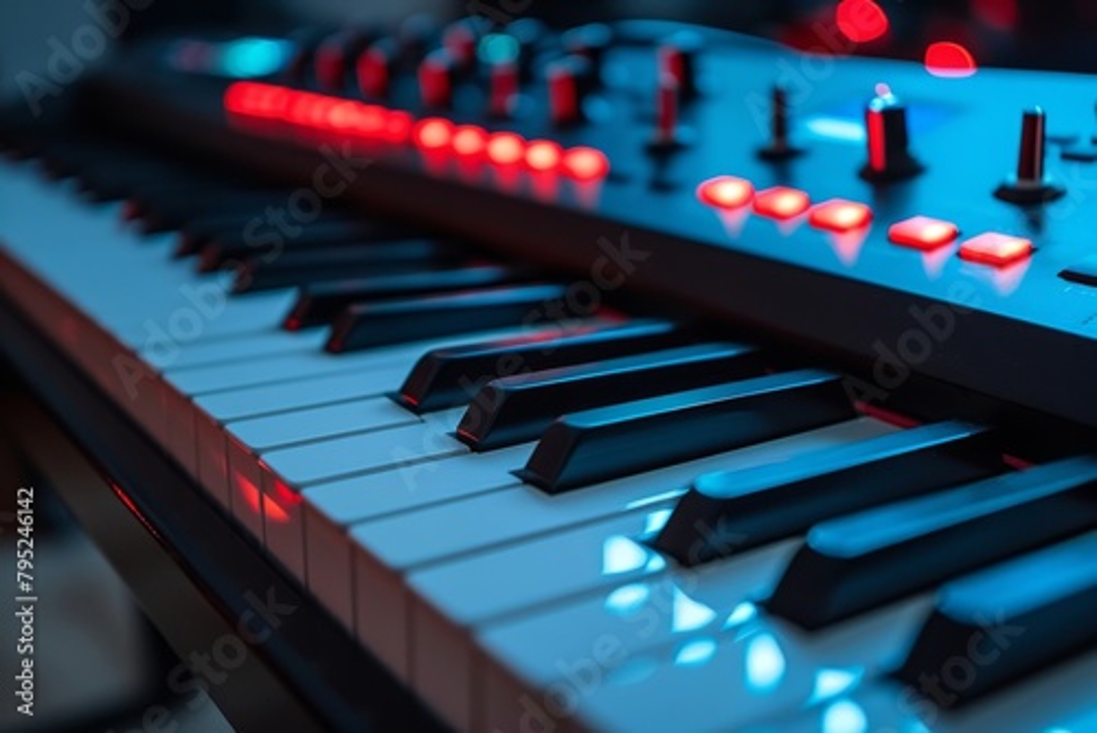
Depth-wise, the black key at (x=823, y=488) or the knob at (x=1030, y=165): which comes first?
The black key
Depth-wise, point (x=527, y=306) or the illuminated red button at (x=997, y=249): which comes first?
The illuminated red button at (x=997, y=249)
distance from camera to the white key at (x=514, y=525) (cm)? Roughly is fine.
About 45 cm
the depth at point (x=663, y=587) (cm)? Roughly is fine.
About 42 cm
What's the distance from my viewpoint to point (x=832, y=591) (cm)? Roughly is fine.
About 41 cm
